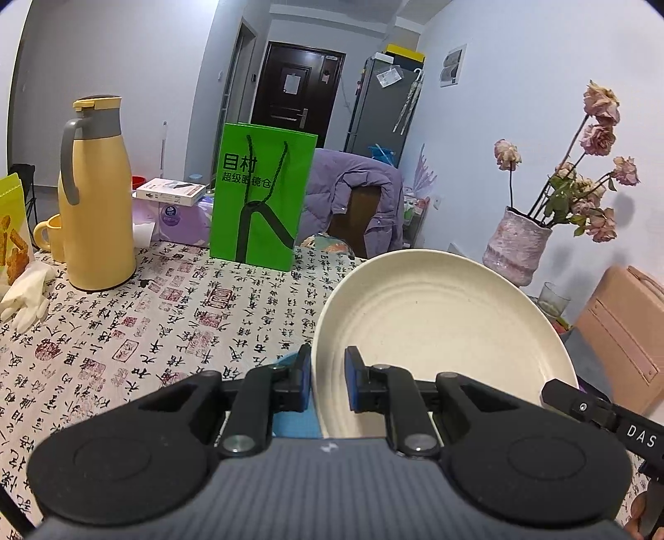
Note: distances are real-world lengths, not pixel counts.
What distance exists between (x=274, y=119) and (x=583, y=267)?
183.81 inches

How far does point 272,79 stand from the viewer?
13.261ft

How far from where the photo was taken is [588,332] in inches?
21.03

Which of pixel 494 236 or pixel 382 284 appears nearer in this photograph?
pixel 382 284

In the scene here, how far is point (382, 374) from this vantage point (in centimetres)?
10.3

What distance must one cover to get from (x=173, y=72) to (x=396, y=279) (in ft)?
9.66

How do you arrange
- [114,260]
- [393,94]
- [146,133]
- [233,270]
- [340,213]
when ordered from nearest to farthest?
[114,260] < [233,270] < [340,213] < [146,133] < [393,94]

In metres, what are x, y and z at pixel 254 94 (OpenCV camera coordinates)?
(-1.169, -2.799, 4.083)

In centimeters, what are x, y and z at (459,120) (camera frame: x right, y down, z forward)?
(86.2, -104.7, 176.3)

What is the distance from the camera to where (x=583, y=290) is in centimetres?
70.3

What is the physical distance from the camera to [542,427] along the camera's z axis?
2.17 inches

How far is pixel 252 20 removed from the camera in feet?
9.19

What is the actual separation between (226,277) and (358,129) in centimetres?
277.6

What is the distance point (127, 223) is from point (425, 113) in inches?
104.52

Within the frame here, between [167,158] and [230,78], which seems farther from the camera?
[230,78]

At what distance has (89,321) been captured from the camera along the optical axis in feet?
1.19

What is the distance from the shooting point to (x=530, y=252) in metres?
0.58
